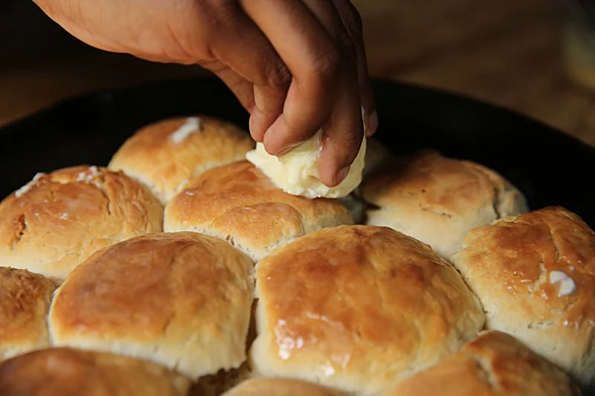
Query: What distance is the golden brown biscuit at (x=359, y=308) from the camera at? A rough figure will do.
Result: 347 millimetres.
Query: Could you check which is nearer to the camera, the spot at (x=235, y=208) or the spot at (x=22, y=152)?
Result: The spot at (x=235, y=208).
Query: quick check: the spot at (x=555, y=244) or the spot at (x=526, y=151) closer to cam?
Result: The spot at (x=555, y=244).
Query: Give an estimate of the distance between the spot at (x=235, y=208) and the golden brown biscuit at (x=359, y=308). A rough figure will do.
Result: 81 millimetres.
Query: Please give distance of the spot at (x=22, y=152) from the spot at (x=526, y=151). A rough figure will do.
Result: 255 millimetres.
